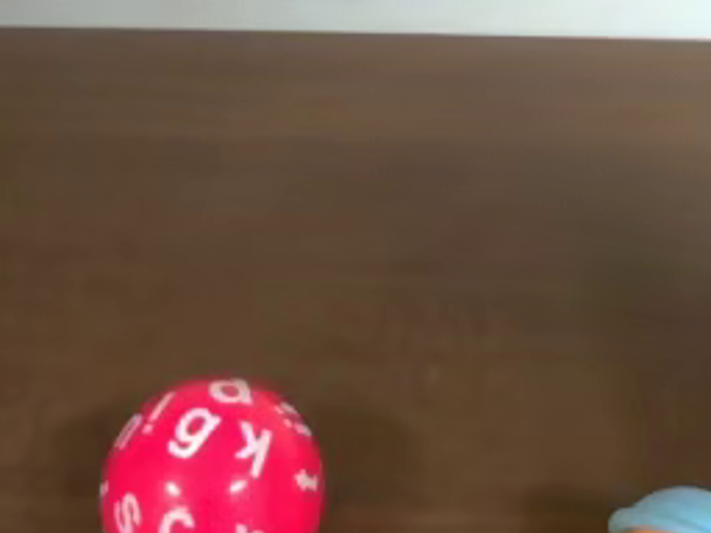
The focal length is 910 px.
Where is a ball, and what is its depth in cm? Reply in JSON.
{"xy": [215, 467], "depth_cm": 23.9}
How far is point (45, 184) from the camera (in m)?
0.464
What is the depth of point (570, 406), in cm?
33.1
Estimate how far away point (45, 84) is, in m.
0.563
